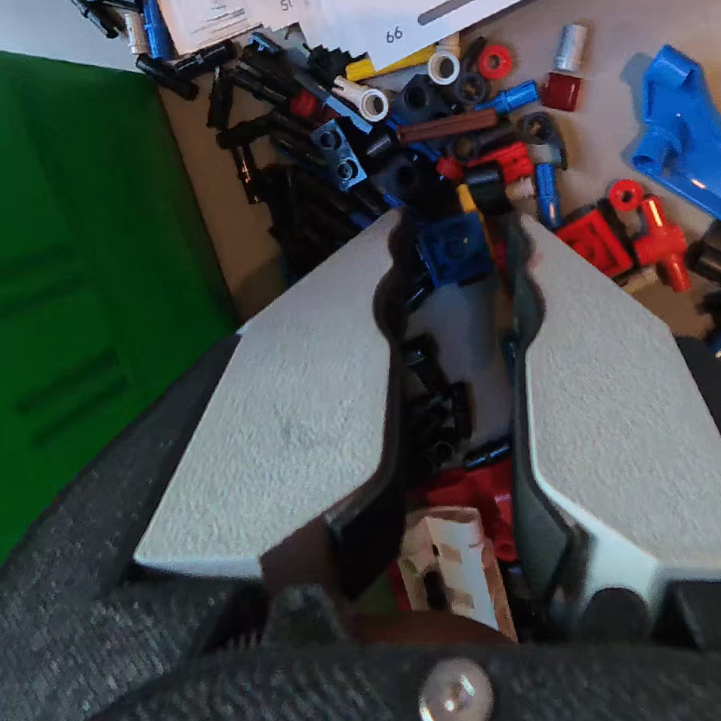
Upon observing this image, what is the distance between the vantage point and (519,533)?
8.0 centimetres

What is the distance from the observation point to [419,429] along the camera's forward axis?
18.1cm

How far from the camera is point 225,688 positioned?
57 millimetres

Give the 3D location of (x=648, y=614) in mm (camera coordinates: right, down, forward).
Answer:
(28, 24, 59)

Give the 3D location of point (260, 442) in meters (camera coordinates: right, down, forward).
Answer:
(-0.011, 0.010, 0.082)

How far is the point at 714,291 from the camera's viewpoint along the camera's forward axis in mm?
138

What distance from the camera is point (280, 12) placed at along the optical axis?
13.9 cm

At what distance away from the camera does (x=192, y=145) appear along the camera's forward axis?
0.561 ft

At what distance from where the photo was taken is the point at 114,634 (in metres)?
0.067

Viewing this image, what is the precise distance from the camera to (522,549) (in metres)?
0.081

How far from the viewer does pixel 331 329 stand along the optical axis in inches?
3.86

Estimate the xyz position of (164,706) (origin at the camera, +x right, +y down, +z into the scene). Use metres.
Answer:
(-0.015, 0.027, 0.057)
